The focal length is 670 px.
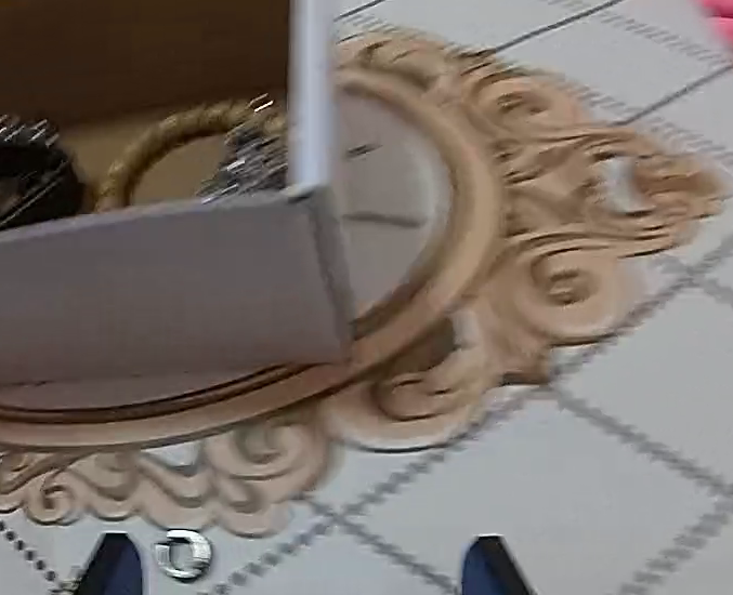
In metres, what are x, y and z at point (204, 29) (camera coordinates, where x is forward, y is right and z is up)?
(0.216, -0.054, 0.095)

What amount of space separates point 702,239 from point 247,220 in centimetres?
14.7

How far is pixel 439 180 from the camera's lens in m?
0.21

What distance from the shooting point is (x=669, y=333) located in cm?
17.8

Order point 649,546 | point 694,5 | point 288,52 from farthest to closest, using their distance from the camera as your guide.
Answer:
1. point 694,5
2. point 288,52
3. point 649,546

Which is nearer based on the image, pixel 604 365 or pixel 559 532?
pixel 559 532

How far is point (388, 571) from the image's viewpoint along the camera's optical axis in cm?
15.1

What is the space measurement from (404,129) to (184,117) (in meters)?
0.08

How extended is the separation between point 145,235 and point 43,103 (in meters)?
0.15

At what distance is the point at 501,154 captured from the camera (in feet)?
0.71

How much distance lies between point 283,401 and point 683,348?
0.375ft

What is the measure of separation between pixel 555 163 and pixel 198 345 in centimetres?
12.9

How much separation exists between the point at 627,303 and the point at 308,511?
0.352ft

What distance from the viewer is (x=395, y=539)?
0.510 feet

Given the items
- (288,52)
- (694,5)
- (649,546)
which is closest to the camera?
(649,546)

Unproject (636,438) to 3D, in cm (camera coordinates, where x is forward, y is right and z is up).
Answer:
(16.3, 7.2, -3.5)

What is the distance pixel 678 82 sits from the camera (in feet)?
0.76

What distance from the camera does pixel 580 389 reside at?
17.2cm

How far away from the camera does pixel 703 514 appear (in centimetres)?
15.1

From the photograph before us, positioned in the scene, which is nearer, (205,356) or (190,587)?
(190,587)

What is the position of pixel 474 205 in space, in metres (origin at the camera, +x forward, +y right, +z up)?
(0.207, 0.034, 0.029)

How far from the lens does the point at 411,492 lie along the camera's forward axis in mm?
162

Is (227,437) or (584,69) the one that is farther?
(584,69)
